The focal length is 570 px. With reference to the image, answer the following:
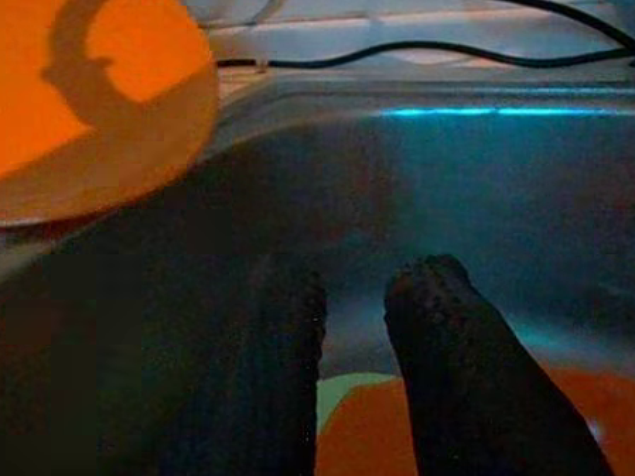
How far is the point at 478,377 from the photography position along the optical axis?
0.221 feet

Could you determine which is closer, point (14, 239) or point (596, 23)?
point (14, 239)

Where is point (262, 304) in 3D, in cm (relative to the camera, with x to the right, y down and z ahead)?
(-0.8, 0.9, 8.0)

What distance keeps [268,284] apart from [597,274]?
0.29 m

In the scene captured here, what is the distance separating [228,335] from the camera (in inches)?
2.97

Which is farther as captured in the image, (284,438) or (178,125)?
(178,125)

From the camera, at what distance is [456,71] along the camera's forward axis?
39.3 centimetres

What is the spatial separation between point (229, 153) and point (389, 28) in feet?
0.59

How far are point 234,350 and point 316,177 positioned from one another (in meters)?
0.29

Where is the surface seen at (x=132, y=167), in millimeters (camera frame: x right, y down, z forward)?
(-89, -34, 271)

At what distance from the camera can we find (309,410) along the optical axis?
6.8 centimetres

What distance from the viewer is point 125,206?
0.883 ft

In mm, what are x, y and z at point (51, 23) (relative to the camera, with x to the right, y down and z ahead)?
(-162, -131, 339)

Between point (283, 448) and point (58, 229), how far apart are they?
0.718 feet

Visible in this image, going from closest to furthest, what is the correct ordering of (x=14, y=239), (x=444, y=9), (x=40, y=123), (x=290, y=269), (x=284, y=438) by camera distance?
1. (x=284, y=438)
2. (x=290, y=269)
3. (x=14, y=239)
4. (x=40, y=123)
5. (x=444, y=9)

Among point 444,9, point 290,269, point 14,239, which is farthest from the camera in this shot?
point 444,9

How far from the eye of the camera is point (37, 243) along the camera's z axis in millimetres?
240

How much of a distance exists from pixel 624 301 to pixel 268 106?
253 mm

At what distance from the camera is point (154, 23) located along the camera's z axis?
1.146 ft

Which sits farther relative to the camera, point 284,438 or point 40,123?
point 40,123

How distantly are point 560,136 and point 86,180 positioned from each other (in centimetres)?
24.9

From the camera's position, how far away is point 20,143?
0.927 ft

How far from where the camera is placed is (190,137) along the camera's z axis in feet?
0.94
